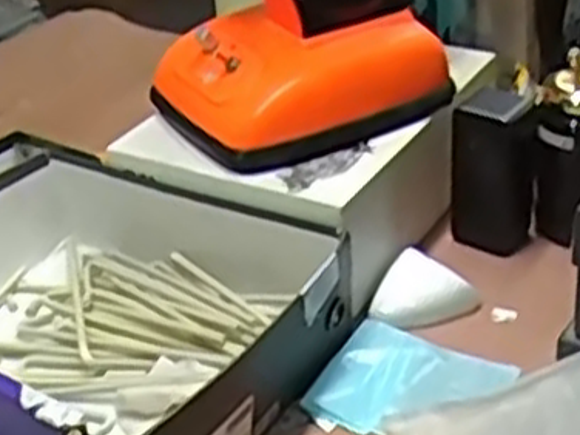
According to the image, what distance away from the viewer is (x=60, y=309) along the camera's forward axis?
0.835 meters

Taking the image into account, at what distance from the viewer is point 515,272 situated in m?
0.877

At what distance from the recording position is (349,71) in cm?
83.0

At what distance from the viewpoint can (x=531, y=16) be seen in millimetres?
944

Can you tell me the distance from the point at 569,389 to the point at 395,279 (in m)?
0.246

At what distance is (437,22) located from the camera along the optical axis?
109.4 cm

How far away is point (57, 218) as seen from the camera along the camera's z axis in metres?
0.915

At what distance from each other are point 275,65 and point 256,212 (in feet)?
0.382

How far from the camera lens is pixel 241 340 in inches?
30.71

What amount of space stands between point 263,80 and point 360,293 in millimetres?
179

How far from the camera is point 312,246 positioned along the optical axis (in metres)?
0.779

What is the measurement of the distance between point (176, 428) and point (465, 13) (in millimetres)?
560

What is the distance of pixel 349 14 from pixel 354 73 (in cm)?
4.8

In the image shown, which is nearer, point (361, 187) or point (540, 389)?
point (540, 389)

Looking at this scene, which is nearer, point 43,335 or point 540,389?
point 540,389

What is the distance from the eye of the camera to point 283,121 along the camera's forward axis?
82.8 cm

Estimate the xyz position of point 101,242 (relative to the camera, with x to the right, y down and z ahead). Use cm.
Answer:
(-16.0, 2.2, 90.5)

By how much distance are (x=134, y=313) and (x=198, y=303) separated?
0.050 m

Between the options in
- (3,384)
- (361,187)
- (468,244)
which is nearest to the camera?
(3,384)

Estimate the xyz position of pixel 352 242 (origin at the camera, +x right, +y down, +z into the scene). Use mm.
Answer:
(47, 19, 798)

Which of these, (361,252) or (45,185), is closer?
(361,252)

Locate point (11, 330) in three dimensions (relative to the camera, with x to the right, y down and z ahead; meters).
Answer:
(-0.218, 0.089, 0.837)

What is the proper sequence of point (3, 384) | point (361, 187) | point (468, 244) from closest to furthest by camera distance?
point (3, 384), point (361, 187), point (468, 244)
